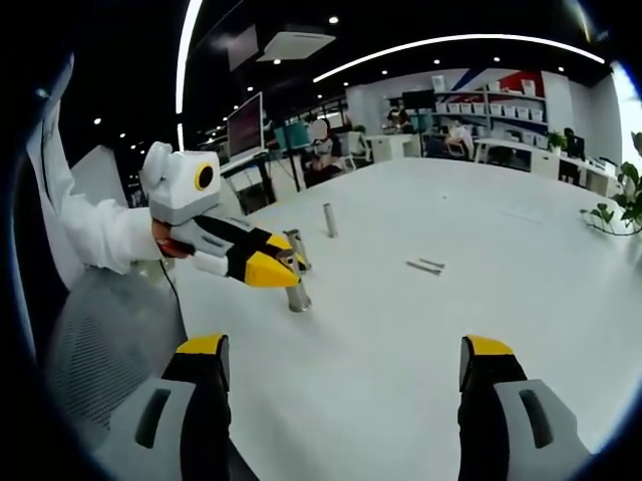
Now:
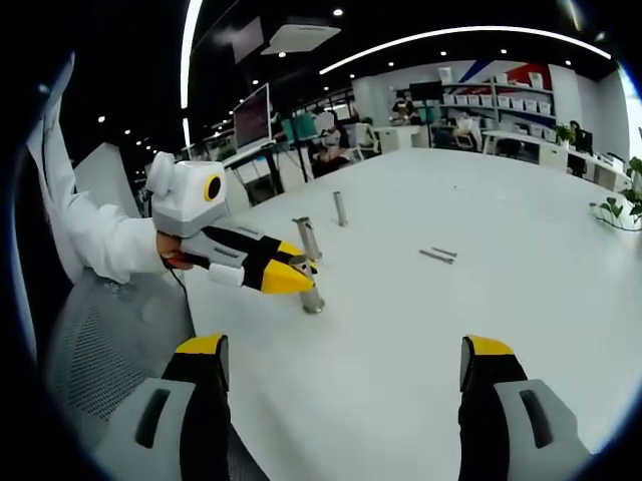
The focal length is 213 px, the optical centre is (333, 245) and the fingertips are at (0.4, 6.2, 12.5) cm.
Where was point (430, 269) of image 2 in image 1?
[419, 279]
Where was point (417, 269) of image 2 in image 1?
[406, 278]
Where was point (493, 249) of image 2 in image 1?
[481, 258]
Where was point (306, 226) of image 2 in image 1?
[296, 239]
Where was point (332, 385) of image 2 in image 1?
[322, 384]
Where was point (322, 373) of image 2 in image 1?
[312, 372]
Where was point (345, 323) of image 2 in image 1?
[335, 326]
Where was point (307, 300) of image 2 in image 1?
[294, 298]
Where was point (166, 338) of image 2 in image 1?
[158, 343]
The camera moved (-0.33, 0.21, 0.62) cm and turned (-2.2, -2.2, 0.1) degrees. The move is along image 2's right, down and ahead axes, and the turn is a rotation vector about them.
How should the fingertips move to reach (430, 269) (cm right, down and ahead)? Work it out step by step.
In image 1: (419, 279)
Lens distortion: small
Without the rotation = (419, 279) rotated by (2.2, 2.2, -0.1) degrees = (428, 271)
Disparity in x = 428 - 430 = -2 px, too small to triangulate
Estimated depth ≈ 24.3 cm
Right of the camera ≈ 12.0 cm
Down from the camera ≈ 3.1 cm
From the fingertips = (right, down, depth) - fingertips = (12.0, 3.1, 24.3) - (0.4, 6.2, 12.5) = (11.6, -3.1, 11.8) cm
Between the fingers? no
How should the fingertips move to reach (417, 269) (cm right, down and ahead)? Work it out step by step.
In image 1: (406, 278)
Lens distortion: small
Without the rotation = (406, 278) rotated by (2.2, 2.2, -0.1) degrees = (415, 270)
Disparity in x = 415 - 417 = -2 px, too small to triangulate
Estimated depth ≈ 25.1 cm
Right of the camera ≈ 10.5 cm
Down from the camera ≈ 3.0 cm
From the fingertips = (right, down, depth) - fingertips = (10.5, 3.0, 25.1) - (0.4, 6.2, 12.5) = (10.1, -3.2, 12.6) cm
Between the fingers? no
